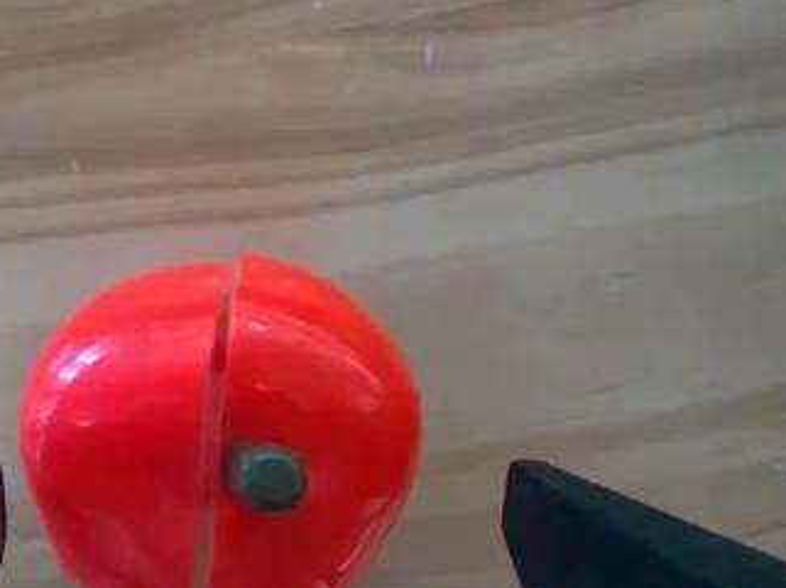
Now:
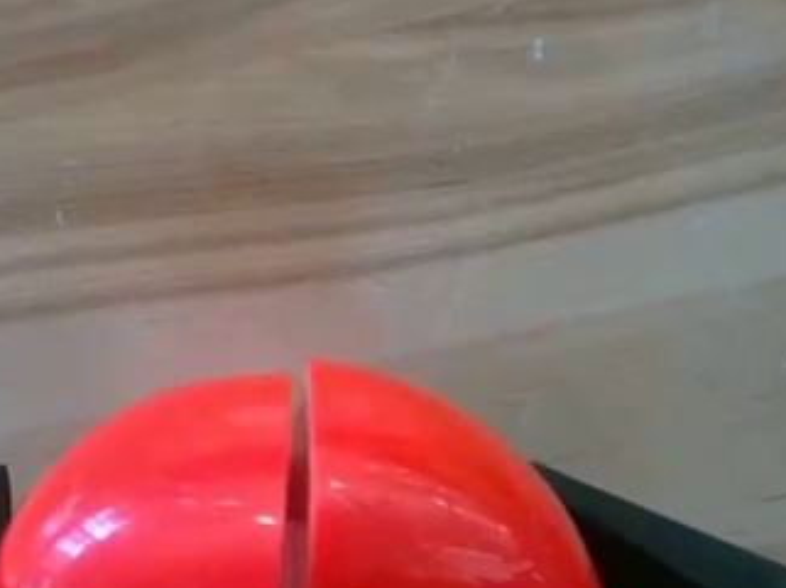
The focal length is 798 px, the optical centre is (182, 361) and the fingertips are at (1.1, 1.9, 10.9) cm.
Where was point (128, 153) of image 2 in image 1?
[129, 118]
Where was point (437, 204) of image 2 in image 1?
[352, 165]
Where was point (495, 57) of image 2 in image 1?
[398, 58]
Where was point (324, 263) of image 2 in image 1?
[269, 206]
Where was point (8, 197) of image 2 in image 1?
[39, 147]
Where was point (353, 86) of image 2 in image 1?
[296, 76]
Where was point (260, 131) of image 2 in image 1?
[227, 105]
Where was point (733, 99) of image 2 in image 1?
[567, 96]
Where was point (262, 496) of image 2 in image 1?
[198, 329]
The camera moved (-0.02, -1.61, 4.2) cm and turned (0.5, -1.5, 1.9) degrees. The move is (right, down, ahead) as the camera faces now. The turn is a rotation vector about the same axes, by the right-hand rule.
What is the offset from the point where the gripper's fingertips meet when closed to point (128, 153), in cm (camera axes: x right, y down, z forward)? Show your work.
In image 1: (129, 118)
Lens distortion: small
Without the rotation = (129, 118) rotated by (-0.5, 1.5, -1.9) degrees = (142, 127)
Disparity in y = 127 - 153 = -26 px
Pixels from centre = 127 - 361 = -234 px
Depth = (focal length * move down - pixels from centre * move ahead) / disparity = (798 * (-1.61) - (-234) * 4.2) / (-26) = (-1284.78 - (-982.8)) / (-26) = -301.98 / (-26) = 11.6 cm
Right of the camera = (x - centre x) * depth / focal length = (128 - 182) * 11.6 / 798 = -0.8 cm
Down from the camera = (y - centre y) * depth / focal length = (153 - 361) * 11.6 / 798 = -3.0 cm
From the fingertips = (right, down, depth) - fingertips = (-0.8, -3.0, 11.6) - (1.1, 1.9, 10.9) = (-1.9, -4.9, 0.7) cm
Between the fingers? no
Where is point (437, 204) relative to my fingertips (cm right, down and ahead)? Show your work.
In image 1: (352, 165)
Lens distortion: small
Without the rotation = (352, 165) rotated by (-0.5, 1.5, -1.9) degrees = (367, 165)
Disparity in x = 367 - 437 = -70 px
Pixels from centre = 367 - 182 = 185 px
Depth = (focal length * move right - pixels from centre * move ahead) / disparity = (798 * (-0.02) - 185 * 4.2) / (-70) = (-15.96 - 777) / (-70) = -792.96 / (-70) = 11.3 cm
Right of the camera = (x - centre x) * depth / focal length = (437 - 182) * 11.3 / 798 = 3.6 cm
Down from the camera = (y - centre y) * depth / focal length = (204 - 361) * 11.3 / 798 = -2.2 cm
From the fingertips = (right, down, depth) - fingertips = (3.6, -2.2, 11.3) - (1.1, 1.9, 10.9) = (2.5, -4.1, 0.4) cm
Between the fingers? no
